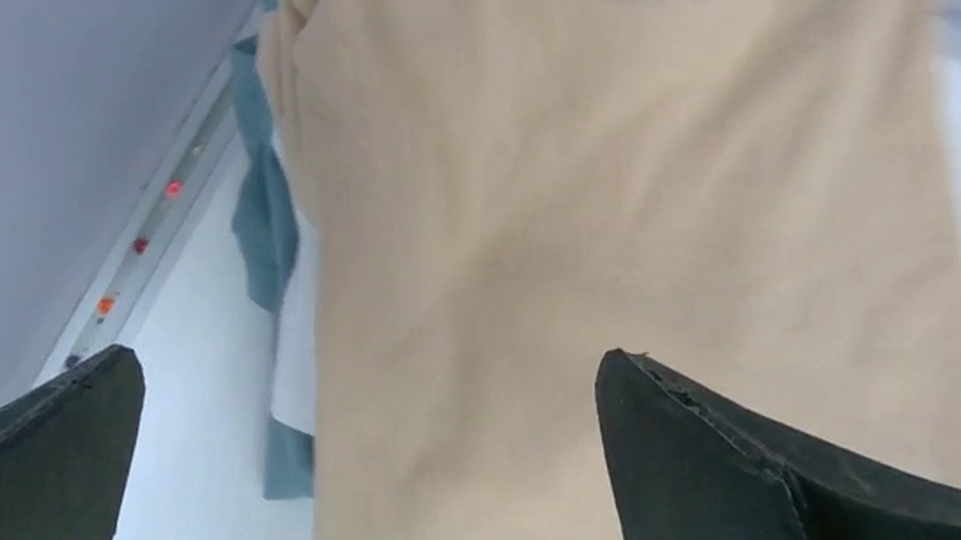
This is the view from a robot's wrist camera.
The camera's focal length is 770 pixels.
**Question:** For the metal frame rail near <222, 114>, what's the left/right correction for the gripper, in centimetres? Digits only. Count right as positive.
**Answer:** -9.2

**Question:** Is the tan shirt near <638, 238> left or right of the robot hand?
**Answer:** right

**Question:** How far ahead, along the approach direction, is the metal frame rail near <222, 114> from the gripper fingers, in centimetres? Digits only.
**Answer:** 25.8

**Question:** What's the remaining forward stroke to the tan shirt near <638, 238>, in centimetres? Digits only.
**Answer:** 10.4

